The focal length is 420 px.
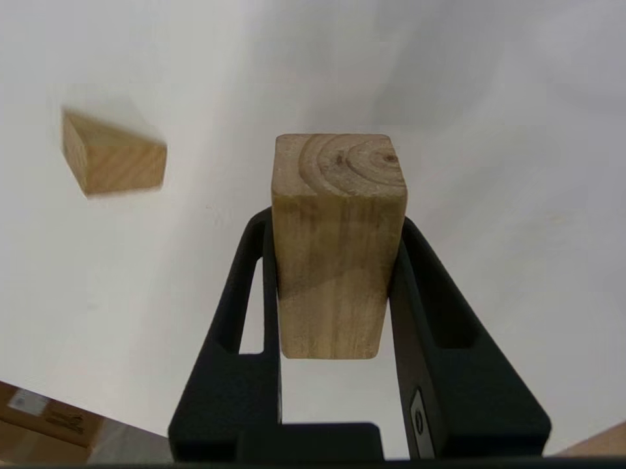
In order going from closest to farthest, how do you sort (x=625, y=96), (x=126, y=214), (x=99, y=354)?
(x=625, y=96), (x=126, y=214), (x=99, y=354)

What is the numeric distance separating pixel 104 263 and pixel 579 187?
0.824 ft

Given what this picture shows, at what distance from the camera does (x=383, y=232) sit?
9.4 cm

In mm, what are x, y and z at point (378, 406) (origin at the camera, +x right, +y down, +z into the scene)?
(47, 125, 303)

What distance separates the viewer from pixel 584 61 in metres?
0.156

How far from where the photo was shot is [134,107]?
7.31 inches

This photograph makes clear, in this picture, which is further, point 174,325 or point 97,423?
point 97,423

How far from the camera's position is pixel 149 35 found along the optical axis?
0.546 feet

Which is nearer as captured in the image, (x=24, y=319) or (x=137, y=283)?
(x=137, y=283)

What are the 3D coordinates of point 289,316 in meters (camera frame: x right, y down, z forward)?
(-0.006, 0.022, 0.110)

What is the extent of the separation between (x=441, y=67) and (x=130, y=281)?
0.206 meters

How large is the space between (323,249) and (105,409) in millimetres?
344

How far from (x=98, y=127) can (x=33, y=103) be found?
3.2 centimetres

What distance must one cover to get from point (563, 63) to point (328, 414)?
26.8 cm

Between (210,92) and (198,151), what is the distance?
0.029 m

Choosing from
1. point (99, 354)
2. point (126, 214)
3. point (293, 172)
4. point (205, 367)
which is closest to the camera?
point (205, 367)

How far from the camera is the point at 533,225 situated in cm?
20.0

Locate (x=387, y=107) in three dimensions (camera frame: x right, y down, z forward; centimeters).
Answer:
(3.0, -5.2, 17.4)

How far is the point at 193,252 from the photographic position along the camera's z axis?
234 millimetres

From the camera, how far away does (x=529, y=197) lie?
0.191 metres

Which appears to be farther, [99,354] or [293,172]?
[99,354]

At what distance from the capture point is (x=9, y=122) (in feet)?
0.646

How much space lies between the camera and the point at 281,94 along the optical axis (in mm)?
176
